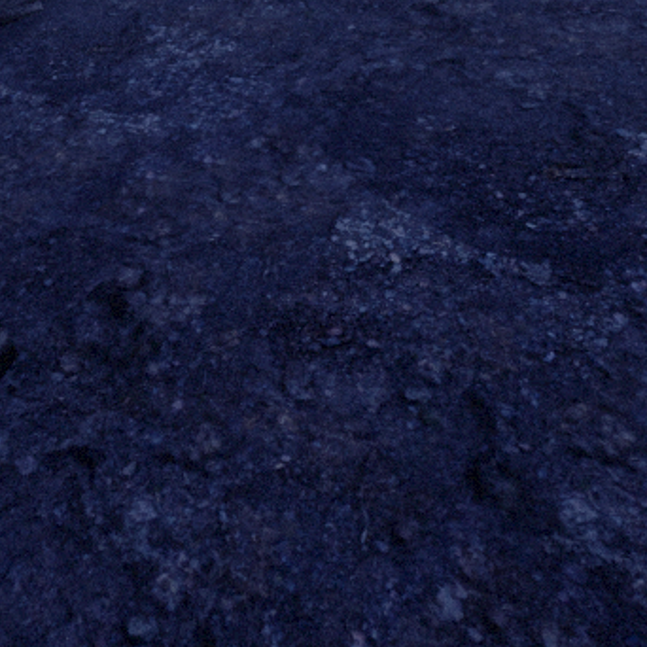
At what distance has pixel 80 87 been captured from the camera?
395 cm

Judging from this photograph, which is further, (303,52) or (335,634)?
(303,52)

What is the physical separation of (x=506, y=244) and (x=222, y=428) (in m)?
1.55

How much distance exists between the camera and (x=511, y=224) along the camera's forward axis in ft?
9.91

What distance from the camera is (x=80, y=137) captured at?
3555 millimetres

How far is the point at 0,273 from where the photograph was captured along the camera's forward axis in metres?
2.78

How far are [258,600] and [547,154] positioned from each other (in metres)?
2.65

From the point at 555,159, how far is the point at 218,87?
2063mm

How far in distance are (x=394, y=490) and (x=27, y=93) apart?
3.65 meters

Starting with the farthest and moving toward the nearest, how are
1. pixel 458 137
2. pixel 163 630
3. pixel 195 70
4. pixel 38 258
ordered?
pixel 195 70
pixel 458 137
pixel 38 258
pixel 163 630

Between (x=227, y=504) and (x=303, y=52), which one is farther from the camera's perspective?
(x=303, y=52)

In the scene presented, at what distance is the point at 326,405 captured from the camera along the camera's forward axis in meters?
2.35

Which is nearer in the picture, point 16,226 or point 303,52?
point 16,226

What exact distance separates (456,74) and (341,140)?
38.5 inches

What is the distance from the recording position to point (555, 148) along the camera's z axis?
11.2 ft

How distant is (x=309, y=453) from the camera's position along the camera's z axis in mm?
2216

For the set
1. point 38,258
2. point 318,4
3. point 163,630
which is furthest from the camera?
point 318,4

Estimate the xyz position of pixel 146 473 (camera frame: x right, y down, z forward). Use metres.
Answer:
(-0.65, 0.55, 2.13)

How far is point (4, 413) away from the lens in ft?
7.44

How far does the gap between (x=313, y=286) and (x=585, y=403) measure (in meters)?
1.13

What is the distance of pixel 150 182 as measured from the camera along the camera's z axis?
128 inches

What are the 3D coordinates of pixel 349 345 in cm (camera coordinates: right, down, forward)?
(8, 9, 254)

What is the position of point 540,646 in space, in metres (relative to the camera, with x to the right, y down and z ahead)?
(0.58, 0.90, 1.86)
